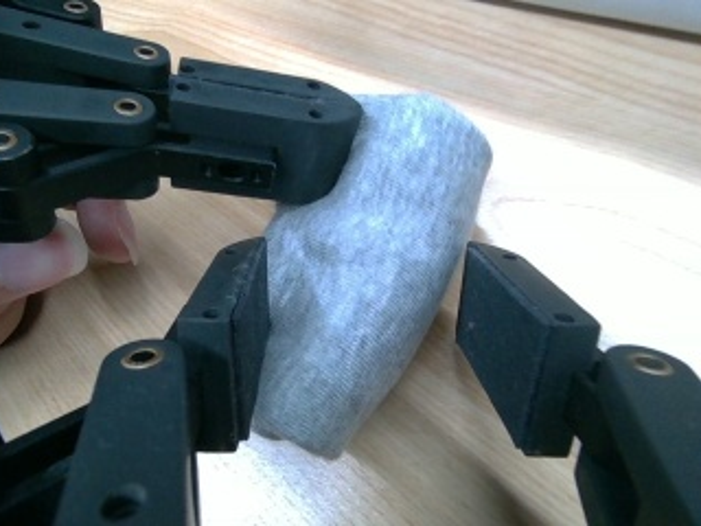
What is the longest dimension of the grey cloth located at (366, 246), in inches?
2.9 inches
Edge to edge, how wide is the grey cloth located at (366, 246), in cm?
4.1 centimetres
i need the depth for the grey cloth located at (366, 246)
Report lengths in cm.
10.1 centimetres
